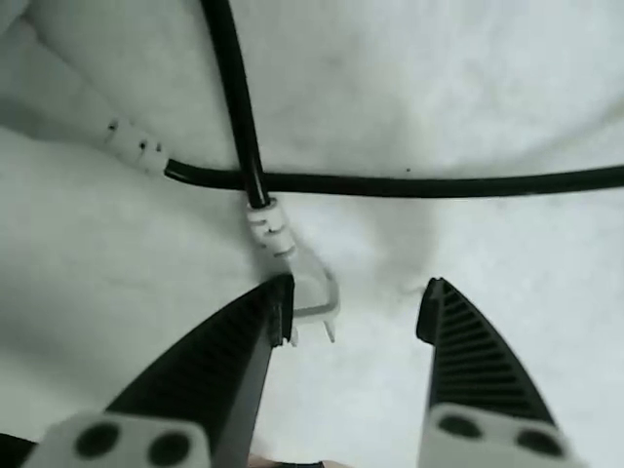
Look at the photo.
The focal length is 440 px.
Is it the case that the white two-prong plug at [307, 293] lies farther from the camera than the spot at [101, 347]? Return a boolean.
False
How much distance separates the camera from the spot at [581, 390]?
About 15.3 cm.
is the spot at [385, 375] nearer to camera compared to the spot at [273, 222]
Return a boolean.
False
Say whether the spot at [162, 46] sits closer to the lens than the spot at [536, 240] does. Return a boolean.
True
